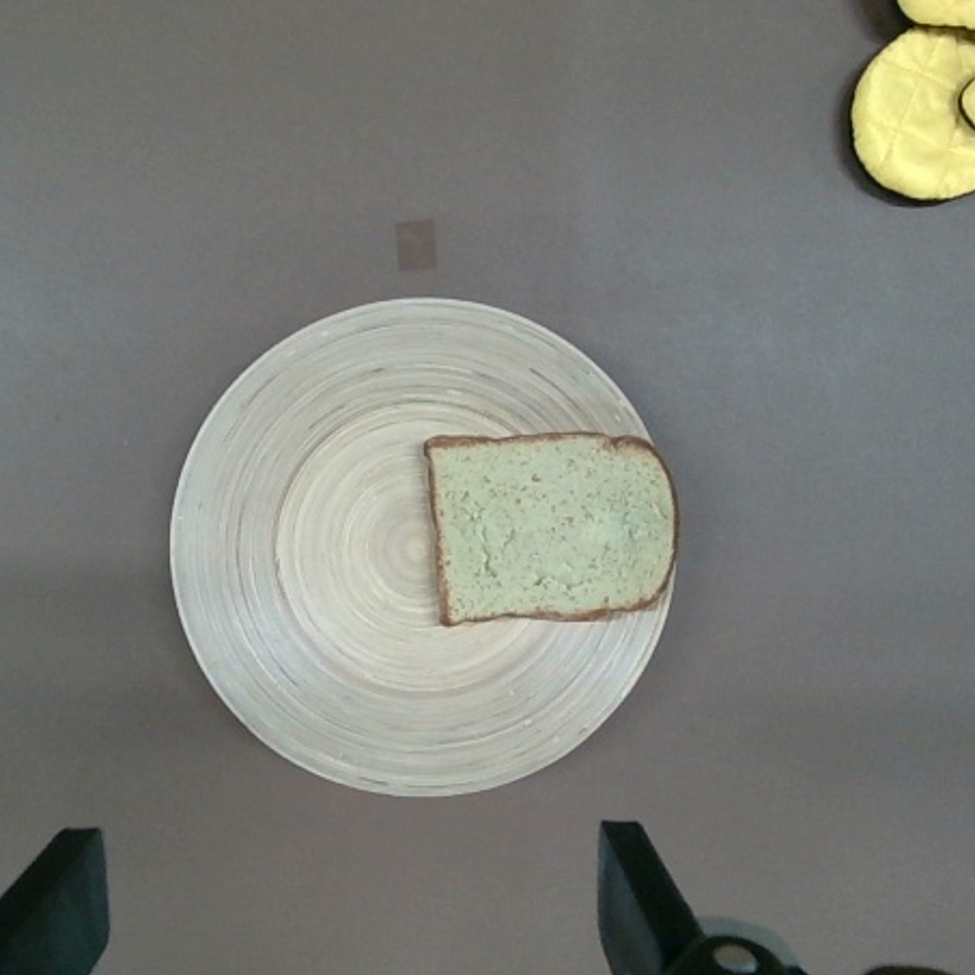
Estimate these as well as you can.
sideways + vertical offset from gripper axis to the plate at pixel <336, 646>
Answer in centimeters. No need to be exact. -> Aligning the claw with the plate at pixel <336, 646> in the gripper's own frame takes 4 centimetres left and 5 centimetres down.
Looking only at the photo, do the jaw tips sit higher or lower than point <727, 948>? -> In the photo, the jaw tips appear higher than point <727, 948>.
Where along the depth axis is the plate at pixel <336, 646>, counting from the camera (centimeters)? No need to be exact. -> The camera is 53 centimetres from the plate at pixel <336, 646>.
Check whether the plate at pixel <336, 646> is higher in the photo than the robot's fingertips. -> Yes.
